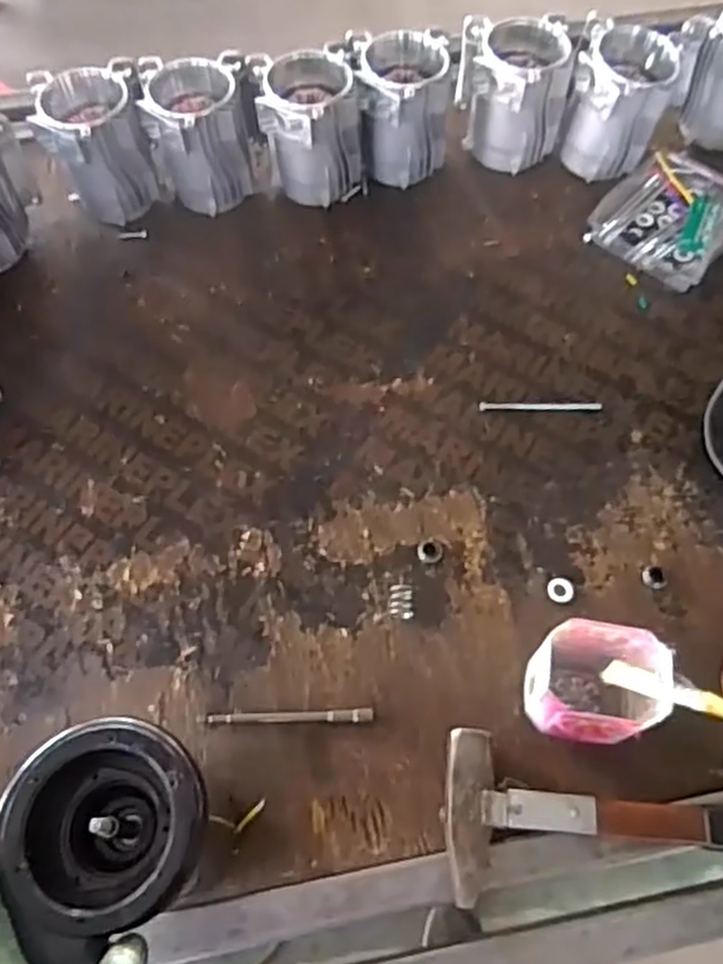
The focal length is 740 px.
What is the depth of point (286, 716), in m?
0.627
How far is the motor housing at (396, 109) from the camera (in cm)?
89.2
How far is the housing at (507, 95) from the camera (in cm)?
88.4
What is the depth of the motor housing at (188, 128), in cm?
87.1
